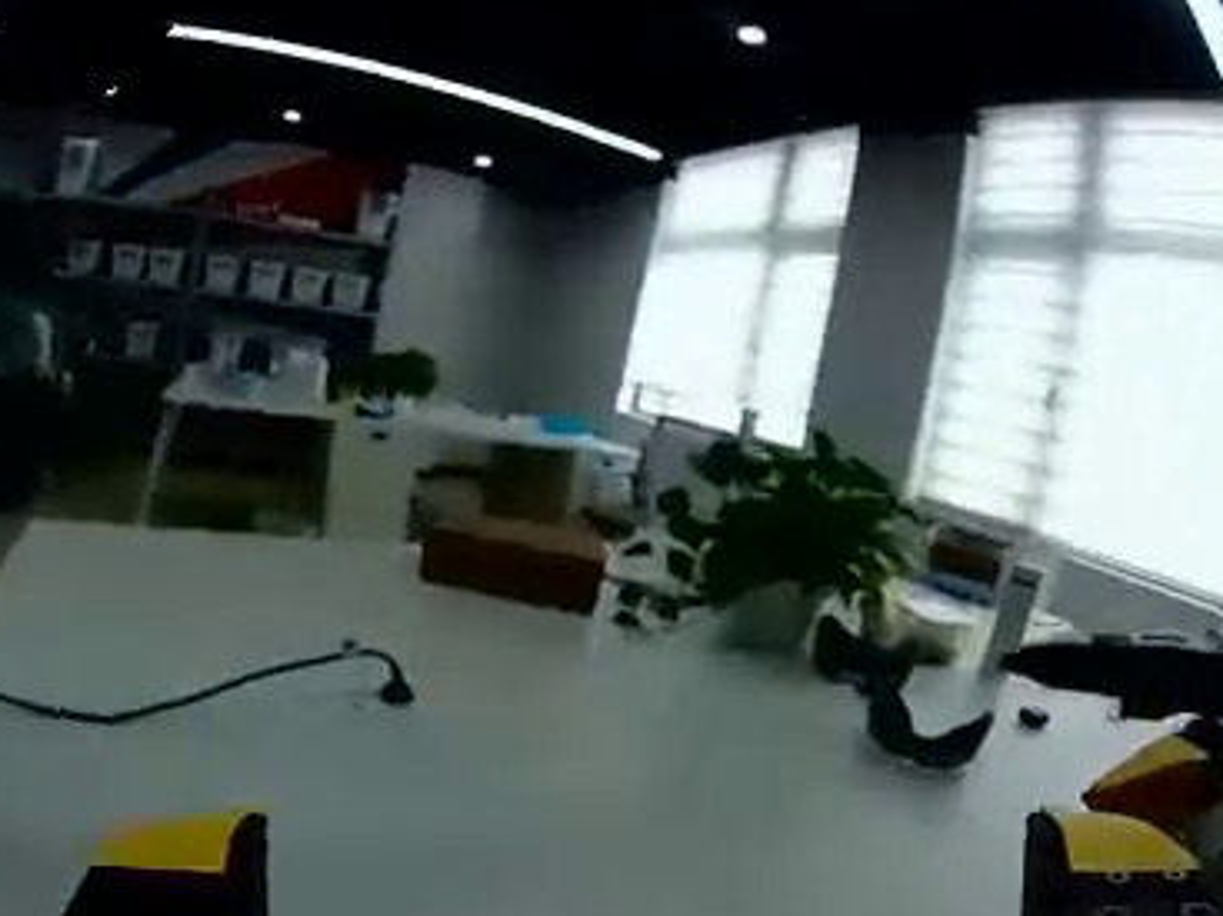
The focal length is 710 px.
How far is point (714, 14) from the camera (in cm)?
299.2
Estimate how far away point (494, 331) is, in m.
5.875
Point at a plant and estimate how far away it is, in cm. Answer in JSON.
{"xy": [808, 517], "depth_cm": 114.0}
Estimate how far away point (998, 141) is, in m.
2.603
